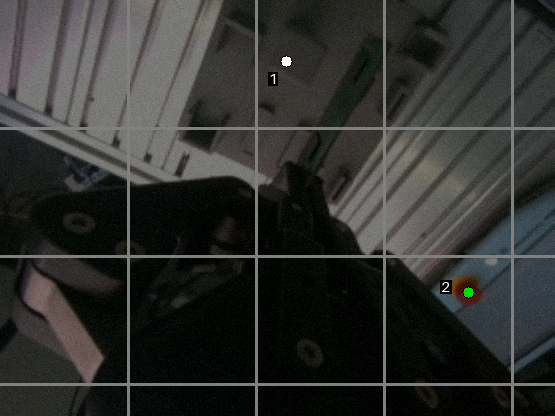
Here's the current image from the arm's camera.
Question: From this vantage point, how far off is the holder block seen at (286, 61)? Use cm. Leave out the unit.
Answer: 21.3

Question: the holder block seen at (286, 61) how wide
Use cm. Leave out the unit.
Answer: 3.0

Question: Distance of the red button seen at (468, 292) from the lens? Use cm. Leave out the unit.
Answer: 42.4

